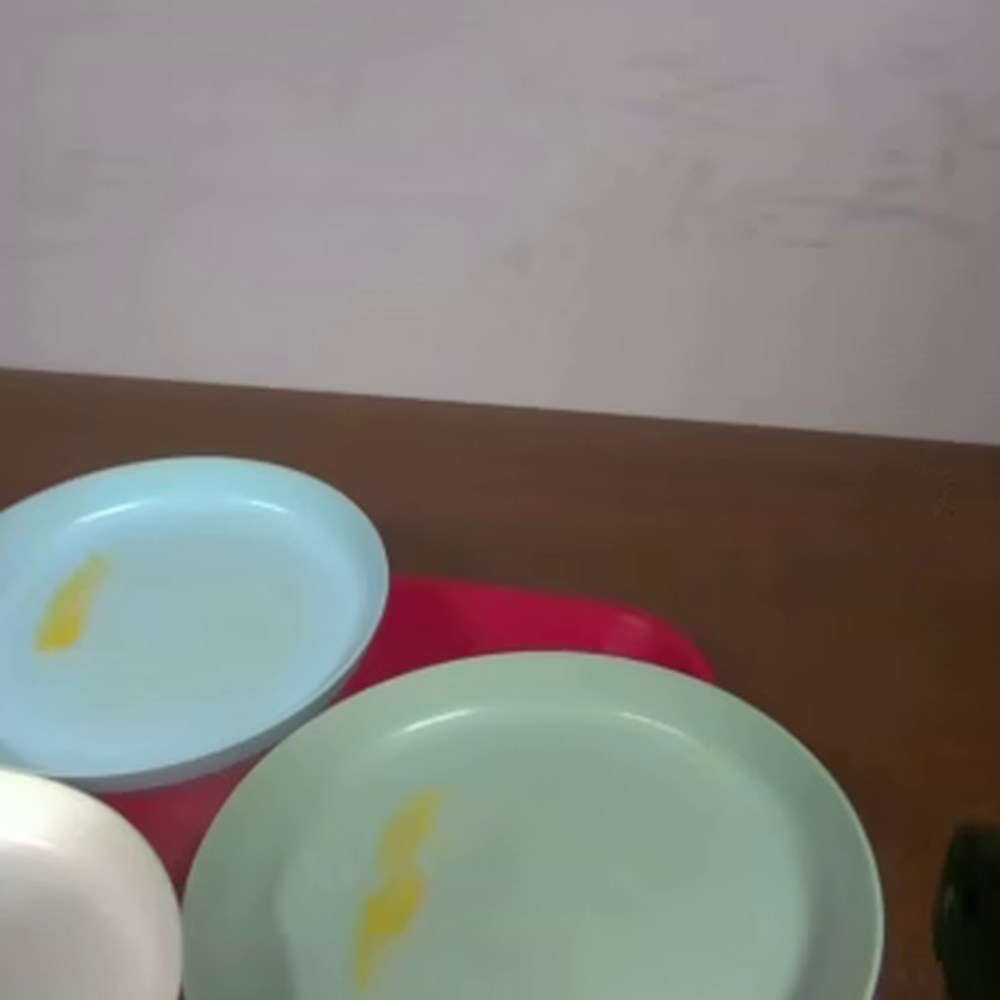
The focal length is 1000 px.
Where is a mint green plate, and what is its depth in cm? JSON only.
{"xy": [536, 860], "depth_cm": 29.8}
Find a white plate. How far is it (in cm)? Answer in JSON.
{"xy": [81, 952], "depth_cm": 27.4}
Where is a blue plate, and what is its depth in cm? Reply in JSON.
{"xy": [136, 628], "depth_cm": 40.1}
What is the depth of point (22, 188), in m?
0.630
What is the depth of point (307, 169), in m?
0.594
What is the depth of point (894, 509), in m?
0.522
